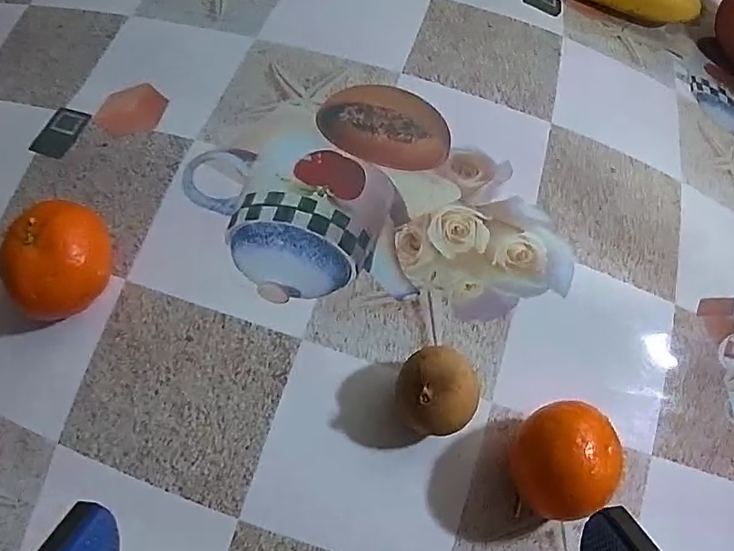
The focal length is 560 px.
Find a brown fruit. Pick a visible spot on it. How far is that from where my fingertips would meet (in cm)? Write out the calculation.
Where the fingertips would meet: at (343, 488), depth ≈ 13.1 cm
Brown fruit: at (436, 388), depth ≈ 15.8 cm
Forward = object depth − fingertip depth = 15.8 − 13.1 = 2.7 cm
Right of the fingertips ≈ 2.7 cm
Down from the fingertips ≈ -2.2 cm
Straight-line distance = √(forward² + right² + down²) = √(2.7² + 2.7² + (-2.2)²) = 4.4 cm
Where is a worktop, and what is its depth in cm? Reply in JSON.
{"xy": [173, 395], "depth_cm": 17.4}
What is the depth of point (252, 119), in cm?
20.5
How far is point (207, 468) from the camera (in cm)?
16.8
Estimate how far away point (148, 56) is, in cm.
21.2
